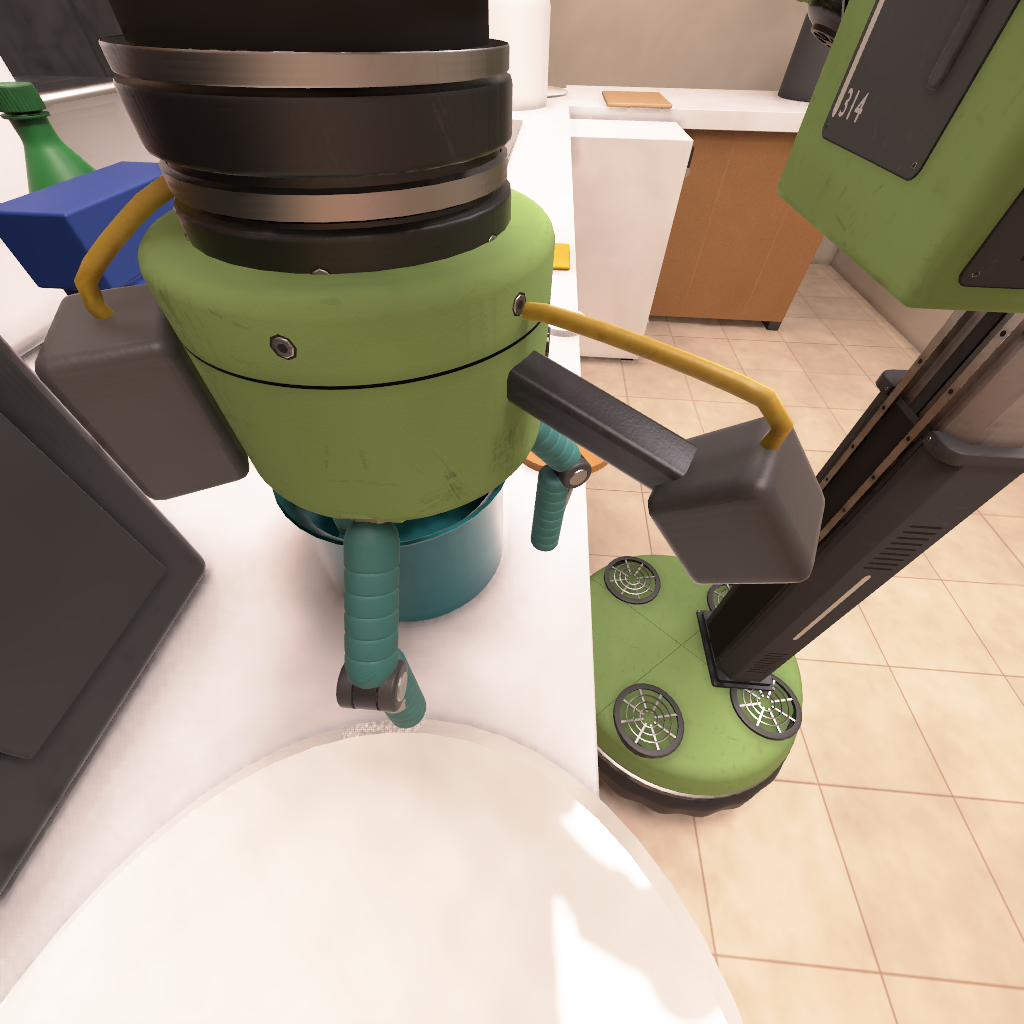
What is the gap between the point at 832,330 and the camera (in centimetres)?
243.6

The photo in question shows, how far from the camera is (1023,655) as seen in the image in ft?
3.976

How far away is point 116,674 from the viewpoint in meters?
0.233

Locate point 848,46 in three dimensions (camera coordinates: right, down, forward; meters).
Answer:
(0.270, -0.373, 0.349)

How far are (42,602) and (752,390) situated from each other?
279mm

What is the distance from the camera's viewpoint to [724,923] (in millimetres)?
848

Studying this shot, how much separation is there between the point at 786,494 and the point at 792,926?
1.225 m

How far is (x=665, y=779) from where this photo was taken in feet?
2.720

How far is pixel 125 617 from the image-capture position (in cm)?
23.1

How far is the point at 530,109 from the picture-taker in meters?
1.666

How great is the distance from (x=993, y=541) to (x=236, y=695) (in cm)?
216.6

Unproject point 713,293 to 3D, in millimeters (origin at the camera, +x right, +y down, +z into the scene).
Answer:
(1066, -1155, 2303)

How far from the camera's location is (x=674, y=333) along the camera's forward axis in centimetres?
238.9

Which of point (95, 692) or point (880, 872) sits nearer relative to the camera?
point (95, 692)

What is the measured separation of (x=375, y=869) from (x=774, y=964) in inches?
42.59

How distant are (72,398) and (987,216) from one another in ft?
1.322

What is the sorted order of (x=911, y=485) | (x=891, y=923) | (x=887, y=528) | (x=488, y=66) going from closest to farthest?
(x=488, y=66)
(x=911, y=485)
(x=887, y=528)
(x=891, y=923)

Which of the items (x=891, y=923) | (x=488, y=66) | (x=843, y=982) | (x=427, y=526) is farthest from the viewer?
(x=891, y=923)

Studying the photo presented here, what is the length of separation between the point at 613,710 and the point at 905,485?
2.046 feet

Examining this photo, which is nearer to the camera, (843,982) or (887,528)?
(887,528)

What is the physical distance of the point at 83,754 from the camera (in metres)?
0.219

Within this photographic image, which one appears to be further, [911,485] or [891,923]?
[891,923]

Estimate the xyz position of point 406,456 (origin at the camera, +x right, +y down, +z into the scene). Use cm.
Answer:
(-2.2, -1.1, 8.9)
